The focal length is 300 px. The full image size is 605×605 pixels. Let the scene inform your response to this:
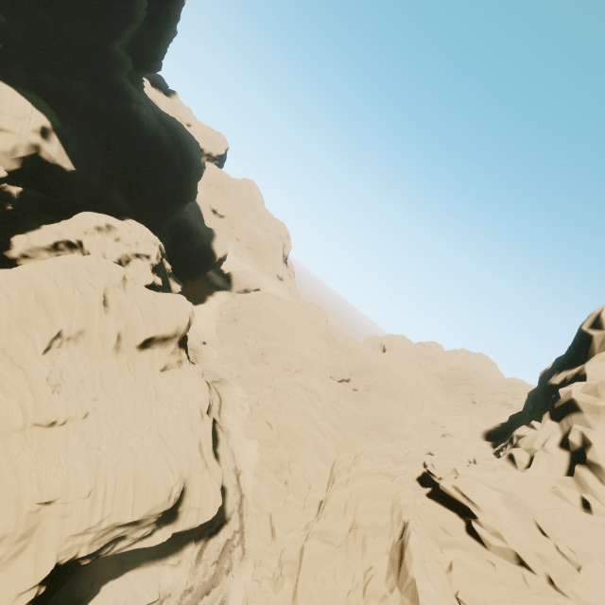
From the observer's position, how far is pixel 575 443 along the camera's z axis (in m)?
13.4

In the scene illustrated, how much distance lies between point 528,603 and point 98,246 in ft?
152

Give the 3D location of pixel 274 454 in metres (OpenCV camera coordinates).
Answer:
(-3.25, 17.68, 35.25)

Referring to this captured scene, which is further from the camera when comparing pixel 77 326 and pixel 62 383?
pixel 77 326

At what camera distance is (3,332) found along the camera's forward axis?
1938 centimetres

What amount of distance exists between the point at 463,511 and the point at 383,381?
32.7 metres

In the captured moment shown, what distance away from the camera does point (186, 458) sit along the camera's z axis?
22.7 metres

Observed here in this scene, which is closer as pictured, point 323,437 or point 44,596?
point 44,596

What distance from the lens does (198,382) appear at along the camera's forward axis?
30.5m

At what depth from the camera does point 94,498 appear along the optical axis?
16.4 m

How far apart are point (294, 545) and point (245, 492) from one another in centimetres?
1543

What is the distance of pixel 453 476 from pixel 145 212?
191 ft

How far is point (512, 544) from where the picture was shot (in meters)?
12.9

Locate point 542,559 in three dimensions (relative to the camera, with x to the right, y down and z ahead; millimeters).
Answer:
(9884, 10586, 12477)

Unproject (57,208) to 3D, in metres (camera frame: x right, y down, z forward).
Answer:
(-33.68, -12.91, 41.53)

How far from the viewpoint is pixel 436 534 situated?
584 inches

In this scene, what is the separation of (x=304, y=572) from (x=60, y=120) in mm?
53579

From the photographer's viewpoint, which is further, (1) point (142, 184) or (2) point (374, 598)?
(1) point (142, 184)

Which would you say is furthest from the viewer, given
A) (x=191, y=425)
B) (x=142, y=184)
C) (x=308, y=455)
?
(x=142, y=184)

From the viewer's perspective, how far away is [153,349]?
27688 mm

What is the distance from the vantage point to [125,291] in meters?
27.6

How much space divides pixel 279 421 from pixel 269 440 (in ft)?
8.15

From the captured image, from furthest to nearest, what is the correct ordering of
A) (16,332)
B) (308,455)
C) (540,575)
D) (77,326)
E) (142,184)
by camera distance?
1. (142,184)
2. (308,455)
3. (77,326)
4. (16,332)
5. (540,575)
